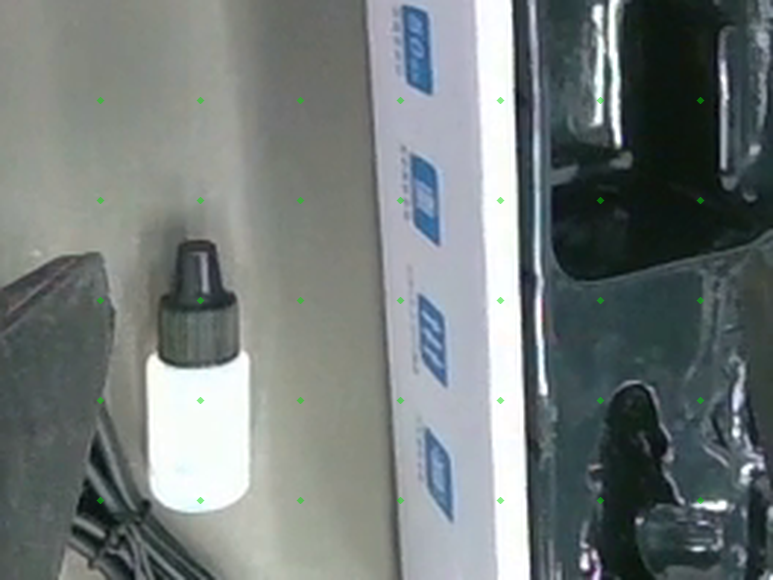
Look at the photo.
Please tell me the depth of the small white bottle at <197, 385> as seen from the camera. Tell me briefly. Approximately 8.9 in.
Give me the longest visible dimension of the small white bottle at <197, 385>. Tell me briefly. Maybe 2.2 in.
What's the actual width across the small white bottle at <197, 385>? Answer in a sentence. It's about 0.8 in across.
